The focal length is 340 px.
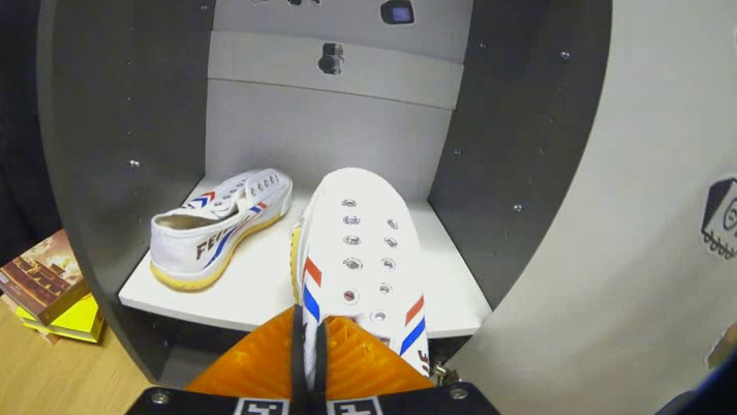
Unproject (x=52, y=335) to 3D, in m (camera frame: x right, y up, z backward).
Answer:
(-0.509, -0.283, -0.341)

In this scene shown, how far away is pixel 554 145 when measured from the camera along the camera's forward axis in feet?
0.792

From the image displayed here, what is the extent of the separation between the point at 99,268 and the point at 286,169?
308mm

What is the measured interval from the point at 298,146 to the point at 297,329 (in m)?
0.361

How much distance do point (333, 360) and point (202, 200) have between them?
0.861 feet

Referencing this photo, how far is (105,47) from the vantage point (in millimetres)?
148

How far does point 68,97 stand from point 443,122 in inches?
16.96

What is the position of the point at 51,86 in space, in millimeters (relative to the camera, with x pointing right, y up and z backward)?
(-170, 71, -111)

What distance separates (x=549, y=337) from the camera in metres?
0.195

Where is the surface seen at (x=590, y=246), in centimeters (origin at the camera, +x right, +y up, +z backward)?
(14.0, -3.2, -17.8)

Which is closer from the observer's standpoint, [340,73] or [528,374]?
[528,374]

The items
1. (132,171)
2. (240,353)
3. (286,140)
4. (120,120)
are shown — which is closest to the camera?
(240,353)

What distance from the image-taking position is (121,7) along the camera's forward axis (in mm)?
147

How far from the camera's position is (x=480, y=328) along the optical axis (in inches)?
11.17

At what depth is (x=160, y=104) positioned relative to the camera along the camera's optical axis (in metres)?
0.256

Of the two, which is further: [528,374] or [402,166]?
[402,166]

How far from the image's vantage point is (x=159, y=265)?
0.743 ft

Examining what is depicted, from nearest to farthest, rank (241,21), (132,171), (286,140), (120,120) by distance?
1. (120,120)
2. (132,171)
3. (241,21)
4. (286,140)

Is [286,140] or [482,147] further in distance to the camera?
[286,140]

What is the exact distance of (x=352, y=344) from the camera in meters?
0.117

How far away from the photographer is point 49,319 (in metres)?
0.319

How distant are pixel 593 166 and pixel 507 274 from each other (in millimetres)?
149

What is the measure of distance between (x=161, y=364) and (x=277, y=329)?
0.330 meters
